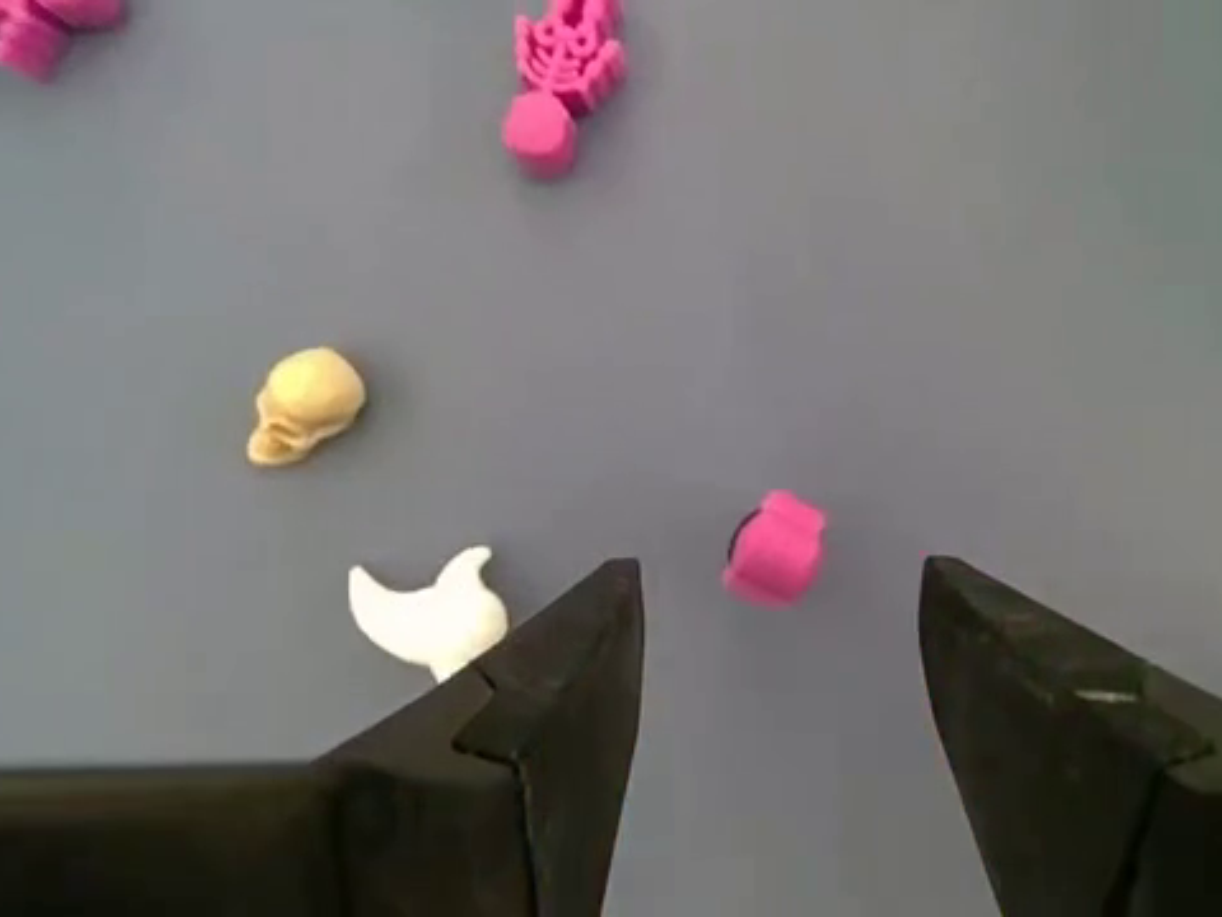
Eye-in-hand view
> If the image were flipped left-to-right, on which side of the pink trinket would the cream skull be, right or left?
Right.
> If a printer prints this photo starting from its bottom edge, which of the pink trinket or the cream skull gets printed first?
The pink trinket.
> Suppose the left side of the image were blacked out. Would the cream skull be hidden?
Yes.
